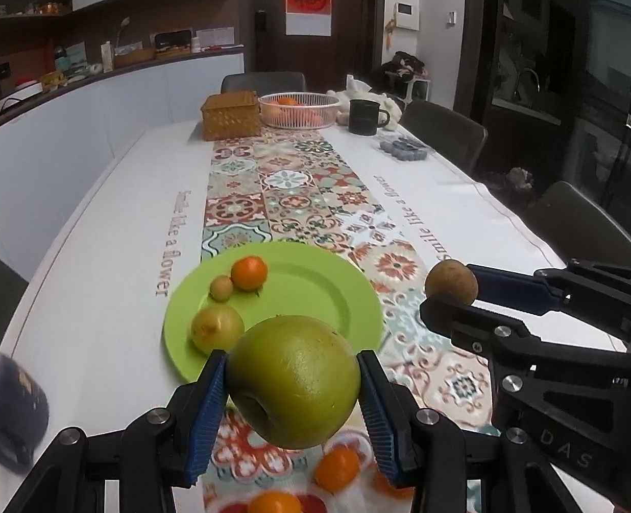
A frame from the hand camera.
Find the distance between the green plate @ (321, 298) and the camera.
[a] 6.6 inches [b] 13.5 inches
[b]

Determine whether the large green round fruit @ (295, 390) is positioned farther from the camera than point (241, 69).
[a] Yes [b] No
[b]

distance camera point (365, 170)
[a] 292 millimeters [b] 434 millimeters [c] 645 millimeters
[c]

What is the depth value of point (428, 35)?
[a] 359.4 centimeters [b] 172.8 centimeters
[b]

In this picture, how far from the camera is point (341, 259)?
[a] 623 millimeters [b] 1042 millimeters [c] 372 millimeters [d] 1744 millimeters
[c]

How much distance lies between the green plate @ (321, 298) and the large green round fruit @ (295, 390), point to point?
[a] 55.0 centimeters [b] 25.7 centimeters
[b]

